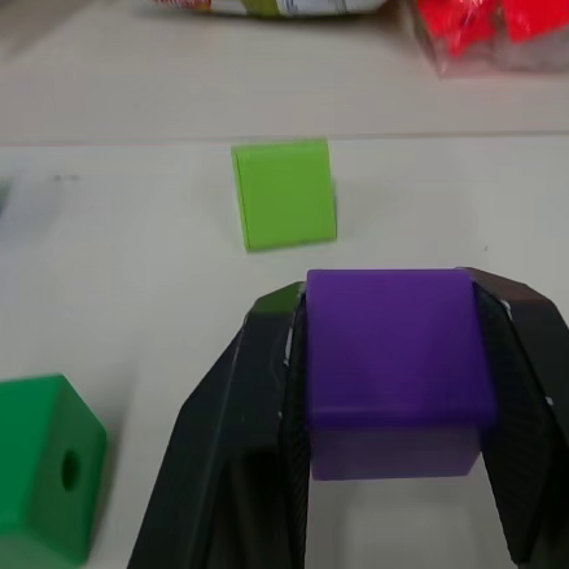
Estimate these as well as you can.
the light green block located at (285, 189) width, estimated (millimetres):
29
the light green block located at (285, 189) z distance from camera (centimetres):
15.6
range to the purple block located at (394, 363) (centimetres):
7.6
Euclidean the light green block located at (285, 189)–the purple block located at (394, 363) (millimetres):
91
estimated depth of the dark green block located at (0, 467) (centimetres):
8.2
